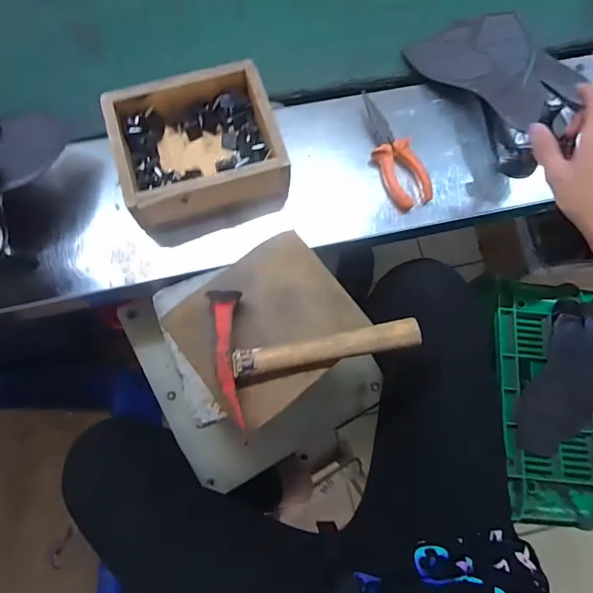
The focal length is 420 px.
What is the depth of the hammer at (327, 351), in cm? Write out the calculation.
Edge pixels: (228, 411), (417, 321)
Real size across the view: about 20.7 cm
Size in pixels = sqrt((417 - 228)^2 + (411 - 321)^2) = 209 px
Distance from the camera = focal length * real size / size in pixels = 420 * 20.7 / 209 = 41.6 cm
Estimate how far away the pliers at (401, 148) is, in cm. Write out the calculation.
Edge pixels: (361, 93), (416, 203)
Real size across the view: about 15.1 cm
Size in pixels = sqrt((416 - 361)^2 + (203 - 93)^2) = 123 px
Distance from the camera = focal length * real size / size in pixels = 420 * 15.1 / 123 = 51.6 cm
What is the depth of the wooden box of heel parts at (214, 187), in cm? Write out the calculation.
Edge pixels: (114, 165), (279, 127)
Real size across the view: about 19.8 cm
Size in pixels = sqrt((279 - 114)^2 + (165 - 127)^2) = 169 px
Distance from the camera = focal length * real size / size in pixels = 420 * 19.8 / 169 = 49.2 cm
